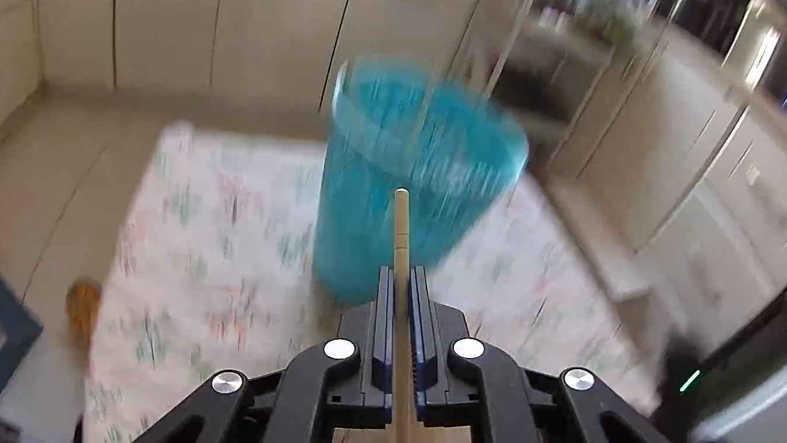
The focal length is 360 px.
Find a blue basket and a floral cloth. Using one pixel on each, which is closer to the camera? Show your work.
Blue basket: pixel (457, 155), depth ≈ 28.2 cm
Floral cloth: pixel (210, 285), depth ≈ 24.5 cm
Depths: 24.5 < 28.2
Answer: floral cloth
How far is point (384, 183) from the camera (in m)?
0.20
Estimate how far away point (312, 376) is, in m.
0.07
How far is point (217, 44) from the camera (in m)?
0.91
